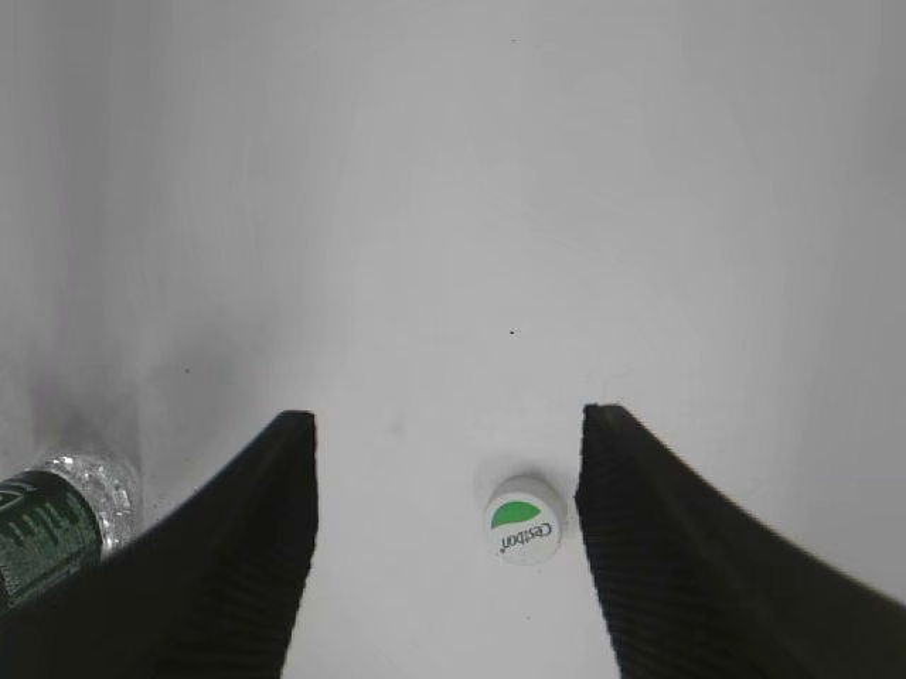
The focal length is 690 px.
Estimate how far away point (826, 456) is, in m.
0.241
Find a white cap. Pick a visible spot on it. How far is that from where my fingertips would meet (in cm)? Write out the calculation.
Where the fingertips would meet: pixel (449, 459), depth ≈ 12.1 cm
White cap: pixel (524, 515), depth ≈ 26.0 cm
Ahead = object depth - fingertip depth = 26.0 - 12.1 = 13.9 cm
Right of the fingertips ≈ 2.7 cm
Down from the fingertips ≈ 5.0 cm
Distance = √(ahead² + right² + down²) = √(13.9² + 2.7² + 5.0²) = 15.0 cm
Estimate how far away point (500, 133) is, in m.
0.254
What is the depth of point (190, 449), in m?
0.324
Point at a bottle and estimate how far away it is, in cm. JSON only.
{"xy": [71, 508], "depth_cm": 30.3}
